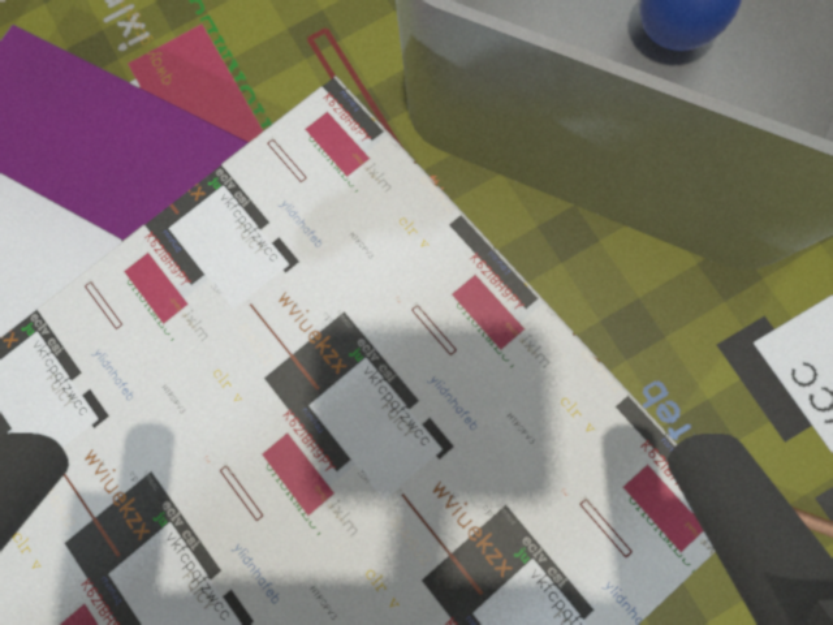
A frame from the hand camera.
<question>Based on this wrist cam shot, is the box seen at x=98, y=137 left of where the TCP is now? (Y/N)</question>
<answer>Y</answer>
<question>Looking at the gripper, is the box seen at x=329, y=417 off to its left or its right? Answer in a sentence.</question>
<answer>To bring the tool in line with the box seen at x=329, y=417, nudge it left.</answer>
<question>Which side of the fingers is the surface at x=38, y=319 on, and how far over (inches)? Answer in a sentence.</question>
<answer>The horizontal offset in the image from the tool tip to the surface at x=38, y=319 is 4 inches to the left.</answer>
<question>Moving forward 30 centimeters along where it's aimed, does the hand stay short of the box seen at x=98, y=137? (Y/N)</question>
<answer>N</answer>
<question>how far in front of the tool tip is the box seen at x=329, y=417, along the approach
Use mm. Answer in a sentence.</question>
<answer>For the fingertips to be even with the box seen at x=329, y=417, the arm must advance 37 millimeters.</answer>
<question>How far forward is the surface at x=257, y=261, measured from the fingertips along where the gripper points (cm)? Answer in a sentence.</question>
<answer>The remaining forward travel before the fingers are even with the surface at x=257, y=261 is 6 centimeters.</answer>
